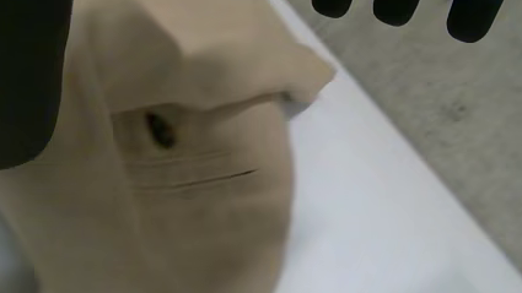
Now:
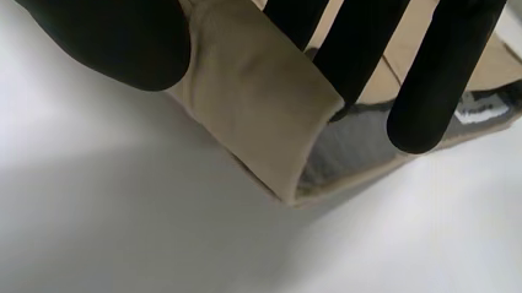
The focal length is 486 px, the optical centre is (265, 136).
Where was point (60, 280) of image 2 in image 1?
out of view
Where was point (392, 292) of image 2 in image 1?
out of view
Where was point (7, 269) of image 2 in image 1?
out of view
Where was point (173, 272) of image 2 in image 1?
out of view
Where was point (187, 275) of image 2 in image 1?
out of view
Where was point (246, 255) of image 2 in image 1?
out of view
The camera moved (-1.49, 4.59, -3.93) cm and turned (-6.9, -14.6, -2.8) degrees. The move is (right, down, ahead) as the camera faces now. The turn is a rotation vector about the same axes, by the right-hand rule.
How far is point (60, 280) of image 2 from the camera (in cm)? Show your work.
Same point in image 1: out of view, so can't triangulate
Depth by eye ≈ 17.8 cm
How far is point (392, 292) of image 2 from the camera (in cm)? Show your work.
Same point in image 1: out of view, so can't triangulate
Depth by eye ≈ 24.9 cm
